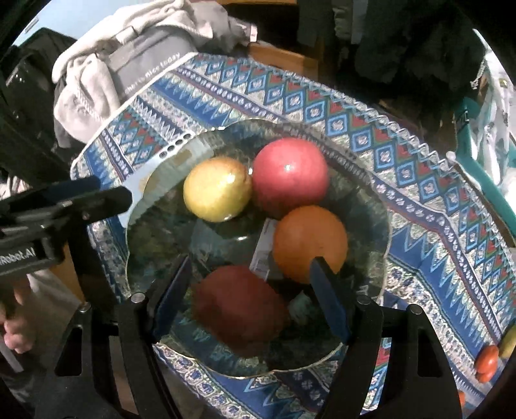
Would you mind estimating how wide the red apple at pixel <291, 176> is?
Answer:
6.7 centimeters.
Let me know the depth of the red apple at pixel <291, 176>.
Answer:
15.5 centimeters.
